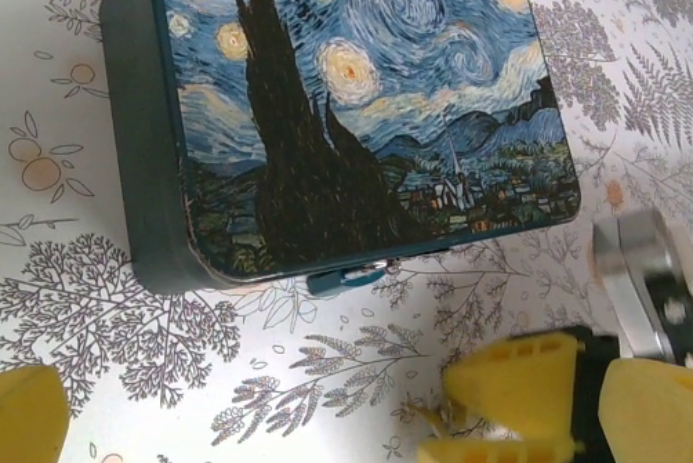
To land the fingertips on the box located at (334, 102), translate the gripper 0.1 inches right, 0.9 inches up and 3.7 inches forward.
